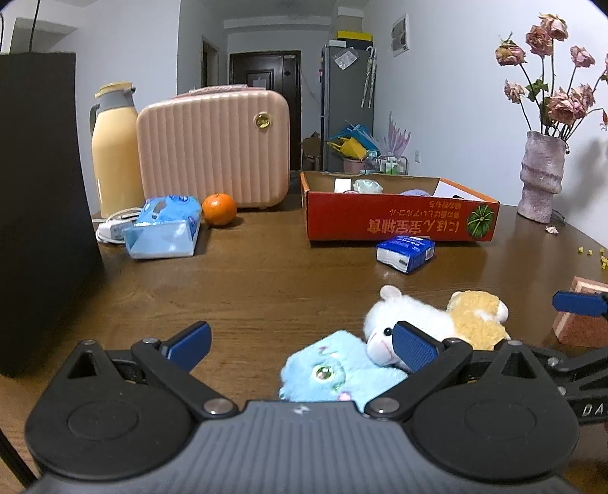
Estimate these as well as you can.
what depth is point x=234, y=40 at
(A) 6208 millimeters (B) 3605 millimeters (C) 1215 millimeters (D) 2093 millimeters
B
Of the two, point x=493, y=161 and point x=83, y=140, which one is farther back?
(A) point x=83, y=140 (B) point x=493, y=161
A
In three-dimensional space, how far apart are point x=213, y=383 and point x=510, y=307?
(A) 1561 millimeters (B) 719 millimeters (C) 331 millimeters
C
